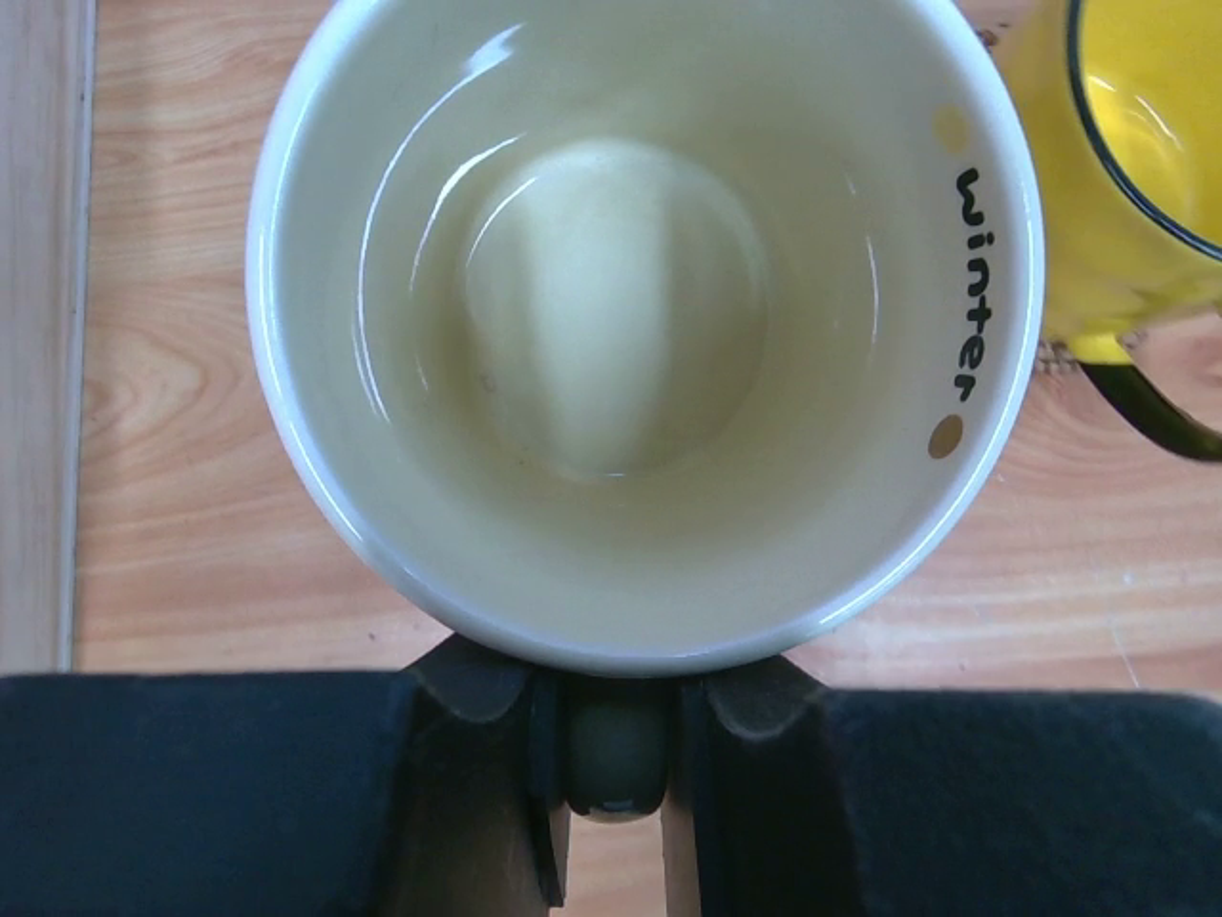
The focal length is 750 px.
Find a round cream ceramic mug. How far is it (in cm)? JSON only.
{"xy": [646, 297], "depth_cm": 13.3}
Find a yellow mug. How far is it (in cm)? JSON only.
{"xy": [1114, 81], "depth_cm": 21.4}
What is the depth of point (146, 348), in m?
0.227
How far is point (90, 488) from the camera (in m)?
0.226
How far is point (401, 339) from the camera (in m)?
0.106
